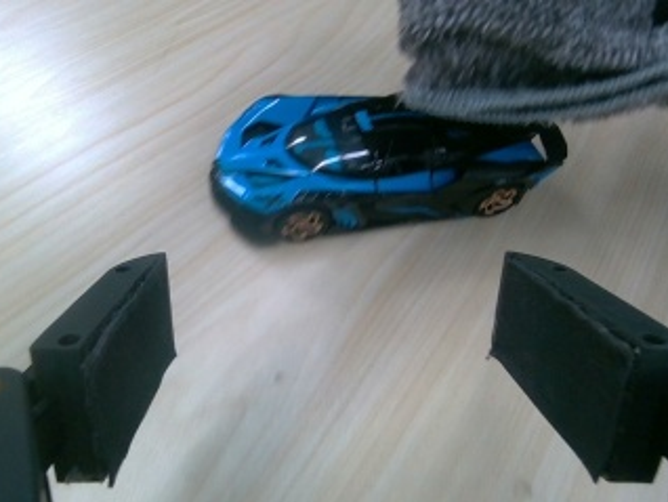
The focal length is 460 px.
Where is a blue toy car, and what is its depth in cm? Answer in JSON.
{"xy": [368, 166], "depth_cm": 18.6}
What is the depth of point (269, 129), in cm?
19.8
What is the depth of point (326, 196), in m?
0.177
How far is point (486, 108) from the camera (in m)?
0.139
